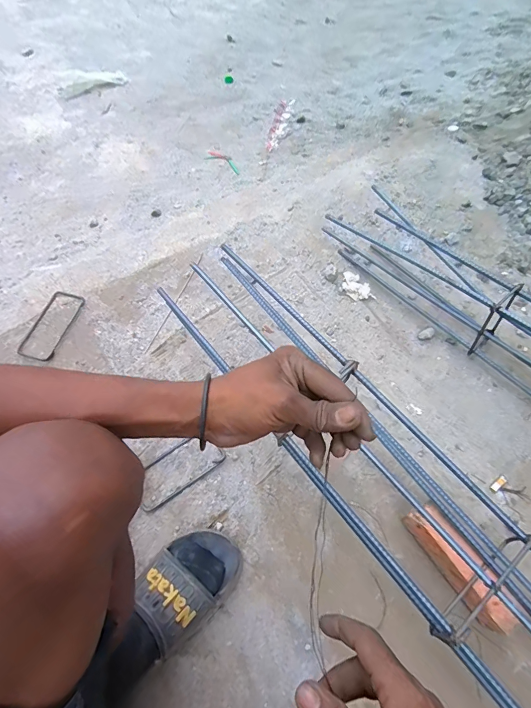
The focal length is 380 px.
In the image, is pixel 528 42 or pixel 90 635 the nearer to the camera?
pixel 90 635

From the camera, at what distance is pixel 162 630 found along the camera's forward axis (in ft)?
1.508

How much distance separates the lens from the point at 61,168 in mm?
1097

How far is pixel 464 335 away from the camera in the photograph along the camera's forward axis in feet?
2.362

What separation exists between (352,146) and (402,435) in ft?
2.736

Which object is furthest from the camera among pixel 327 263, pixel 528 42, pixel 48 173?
pixel 528 42

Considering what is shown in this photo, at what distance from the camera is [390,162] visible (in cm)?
98.2

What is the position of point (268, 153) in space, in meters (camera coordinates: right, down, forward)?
(0.009, -0.578, 1.098)

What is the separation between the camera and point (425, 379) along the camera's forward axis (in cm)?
68.0

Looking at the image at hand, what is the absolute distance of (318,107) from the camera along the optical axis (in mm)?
1234

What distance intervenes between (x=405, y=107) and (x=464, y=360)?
0.912 metres

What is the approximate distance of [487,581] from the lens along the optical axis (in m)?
0.405

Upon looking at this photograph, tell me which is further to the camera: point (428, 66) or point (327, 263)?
point (428, 66)

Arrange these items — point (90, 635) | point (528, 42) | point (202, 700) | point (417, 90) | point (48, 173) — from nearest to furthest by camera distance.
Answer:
1. point (90, 635)
2. point (202, 700)
3. point (48, 173)
4. point (417, 90)
5. point (528, 42)

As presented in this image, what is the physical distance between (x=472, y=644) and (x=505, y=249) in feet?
2.390

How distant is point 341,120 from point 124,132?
26.85 inches

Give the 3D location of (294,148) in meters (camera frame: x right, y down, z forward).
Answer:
(0.084, -0.595, 1.101)

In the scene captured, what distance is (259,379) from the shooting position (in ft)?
0.890

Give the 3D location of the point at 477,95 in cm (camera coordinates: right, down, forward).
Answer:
(64.5, -78.5, 115.6)

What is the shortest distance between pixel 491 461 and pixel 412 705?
1.543 ft

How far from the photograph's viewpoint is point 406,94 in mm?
1228

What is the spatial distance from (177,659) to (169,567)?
0.117 metres

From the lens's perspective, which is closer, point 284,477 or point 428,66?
point 284,477
